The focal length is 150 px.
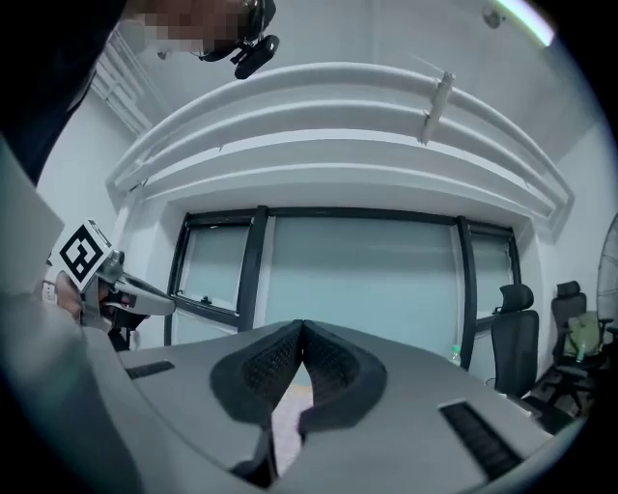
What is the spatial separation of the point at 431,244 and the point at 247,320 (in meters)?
1.441

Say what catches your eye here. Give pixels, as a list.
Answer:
- black office chair (512, 338)
- glass wall (367, 281)

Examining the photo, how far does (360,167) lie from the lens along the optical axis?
0.786 meters

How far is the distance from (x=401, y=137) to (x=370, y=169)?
261 mm

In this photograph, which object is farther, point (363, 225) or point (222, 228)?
point (222, 228)

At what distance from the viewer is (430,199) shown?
764 mm

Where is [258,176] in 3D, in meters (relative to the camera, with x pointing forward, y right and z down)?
(0.857, -0.329, -0.455)

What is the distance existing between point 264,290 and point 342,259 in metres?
0.602

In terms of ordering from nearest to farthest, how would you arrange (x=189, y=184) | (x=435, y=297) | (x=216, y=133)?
(x=216, y=133) → (x=435, y=297) → (x=189, y=184)

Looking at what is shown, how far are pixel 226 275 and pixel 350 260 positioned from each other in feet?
3.147

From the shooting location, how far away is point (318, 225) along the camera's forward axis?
1.073 m

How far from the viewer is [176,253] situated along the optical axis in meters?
1.131

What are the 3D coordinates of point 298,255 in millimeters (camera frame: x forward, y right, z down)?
(1038, -77, 61)

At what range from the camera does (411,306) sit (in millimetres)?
832

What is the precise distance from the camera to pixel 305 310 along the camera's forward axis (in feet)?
3.068

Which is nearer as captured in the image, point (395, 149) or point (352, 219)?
point (395, 149)

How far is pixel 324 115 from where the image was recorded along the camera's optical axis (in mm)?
556

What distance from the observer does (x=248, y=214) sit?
1.085 m
